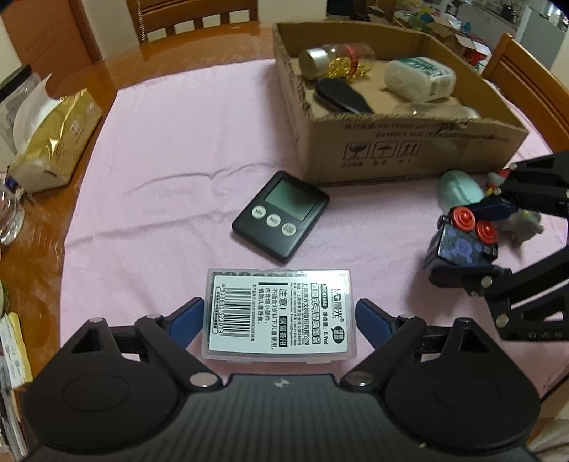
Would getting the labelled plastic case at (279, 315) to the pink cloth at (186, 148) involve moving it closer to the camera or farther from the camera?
Farther
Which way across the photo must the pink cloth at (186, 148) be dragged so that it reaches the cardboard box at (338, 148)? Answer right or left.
Right
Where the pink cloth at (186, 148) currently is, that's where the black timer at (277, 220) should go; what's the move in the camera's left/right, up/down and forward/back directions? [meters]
0.096 m left; 0.081 m up; 0.049 m forward
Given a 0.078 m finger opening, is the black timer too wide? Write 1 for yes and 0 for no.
0
